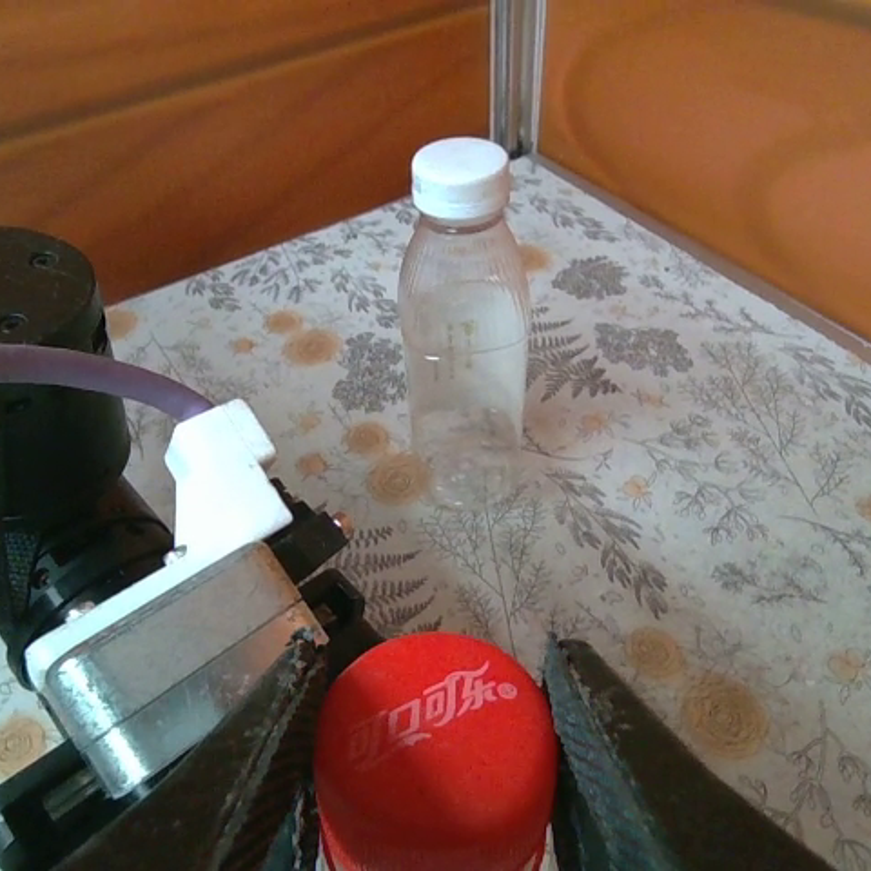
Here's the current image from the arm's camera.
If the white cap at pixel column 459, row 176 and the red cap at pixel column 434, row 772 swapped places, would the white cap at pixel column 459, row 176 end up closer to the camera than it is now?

Yes.

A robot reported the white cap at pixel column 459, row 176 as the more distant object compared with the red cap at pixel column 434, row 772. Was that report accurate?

Yes.

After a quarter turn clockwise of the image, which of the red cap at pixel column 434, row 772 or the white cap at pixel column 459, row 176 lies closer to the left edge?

The red cap.

